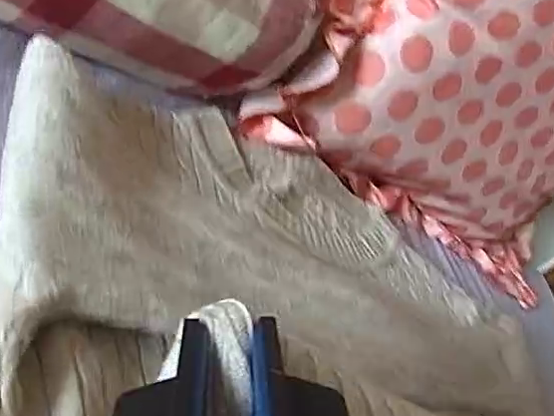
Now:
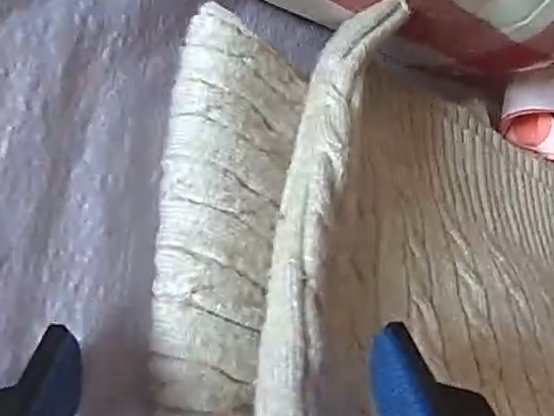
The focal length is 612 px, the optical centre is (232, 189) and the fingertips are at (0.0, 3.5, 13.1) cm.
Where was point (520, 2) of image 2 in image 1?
[219, 35]
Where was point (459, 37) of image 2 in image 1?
[189, 63]
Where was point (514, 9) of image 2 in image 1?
[216, 40]
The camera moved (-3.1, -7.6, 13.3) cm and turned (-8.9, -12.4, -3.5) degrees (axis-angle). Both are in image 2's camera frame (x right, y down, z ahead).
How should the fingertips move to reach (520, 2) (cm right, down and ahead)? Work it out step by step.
Same point in image 1: (219, 35)
Lens distortion: too large to triangulate
Depth ≈ 20.0 cm
Right of the camera ≈ 10.6 cm
Down from the camera ≈ -6.9 cm
Offset = (right, down, depth) - fingertips = (10.6, -6.9, 20.0) - (0.0, 3.5, 13.1) = (10.6, -10.4, 6.9) cm
Would closing now pinch that exact spot? no
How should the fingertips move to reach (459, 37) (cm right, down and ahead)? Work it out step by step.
Same point in image 1: (189, 63)
Lens distortion: too large to triangulate
Depth ≈ 21.7 cm
Right of the camera ≈ 8.7 cm
Down from the camera ≈ -5.8 cm
Offset = (right, down, depth) - fingertips = (8.7, -5.8, 21.7) - (0.0, 3.5, 13.1) = (8.7, -9.3, 8.6) cm
Would closing now pinch that exact spot? no
